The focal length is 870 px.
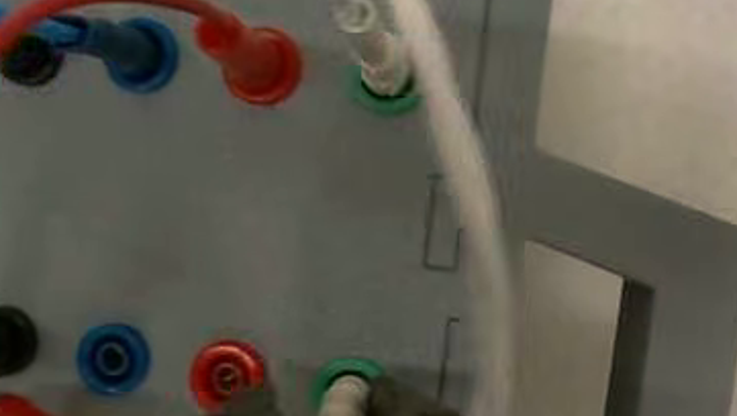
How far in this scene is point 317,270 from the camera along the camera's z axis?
15.6 centimetres

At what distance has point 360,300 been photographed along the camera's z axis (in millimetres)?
155

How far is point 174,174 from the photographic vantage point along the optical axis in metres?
0.159

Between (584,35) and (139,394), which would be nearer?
(139,394)

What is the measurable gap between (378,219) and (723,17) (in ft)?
0.418

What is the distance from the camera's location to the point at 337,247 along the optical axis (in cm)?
15.6

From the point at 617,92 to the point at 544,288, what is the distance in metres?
0.054

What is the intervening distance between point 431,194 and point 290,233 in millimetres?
26

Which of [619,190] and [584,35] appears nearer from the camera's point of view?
[619,190]

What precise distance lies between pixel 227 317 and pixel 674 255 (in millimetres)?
78

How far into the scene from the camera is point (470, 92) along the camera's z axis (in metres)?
0.154

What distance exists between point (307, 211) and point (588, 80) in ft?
0.362

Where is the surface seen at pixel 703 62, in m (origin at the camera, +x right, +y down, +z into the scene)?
(0.084, -0.037, 0.233)

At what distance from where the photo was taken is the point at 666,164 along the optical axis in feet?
0.768

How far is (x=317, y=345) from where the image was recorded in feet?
0.512

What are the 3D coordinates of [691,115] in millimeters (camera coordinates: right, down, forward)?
(82, -23, 233)

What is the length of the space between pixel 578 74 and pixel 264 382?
12.7 centimetres

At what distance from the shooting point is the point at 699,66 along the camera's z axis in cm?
23.3

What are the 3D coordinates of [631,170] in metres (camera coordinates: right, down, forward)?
(0.068, -0.009, 0.235)

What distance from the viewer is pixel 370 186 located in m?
0.155

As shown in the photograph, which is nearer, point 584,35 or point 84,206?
point 84,206
